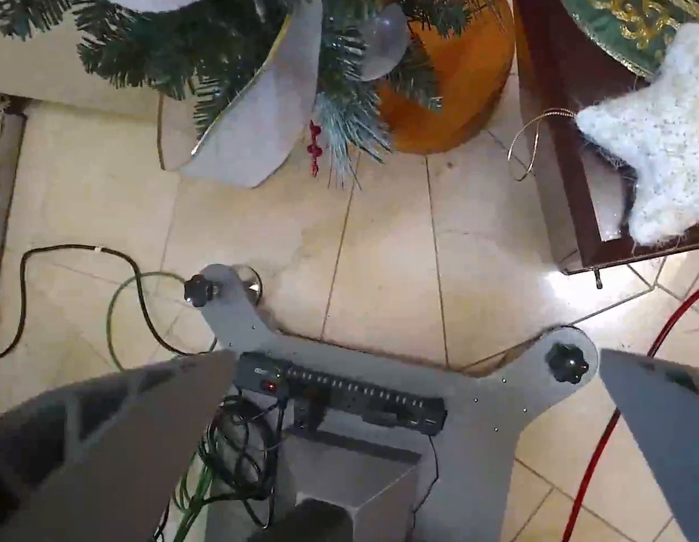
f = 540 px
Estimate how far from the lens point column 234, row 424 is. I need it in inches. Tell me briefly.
Close to 40.4 inches.
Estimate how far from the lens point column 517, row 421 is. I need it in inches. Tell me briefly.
Close to 34.4 inches.
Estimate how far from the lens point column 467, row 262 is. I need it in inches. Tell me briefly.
Close to 39.4 inches.
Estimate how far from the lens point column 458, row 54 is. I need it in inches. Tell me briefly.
Close to 33.0 inches.
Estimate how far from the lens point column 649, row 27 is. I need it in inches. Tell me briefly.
Close to 11.0 inches.
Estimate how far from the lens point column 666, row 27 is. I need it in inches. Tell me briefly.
Close to 10.9 inches.
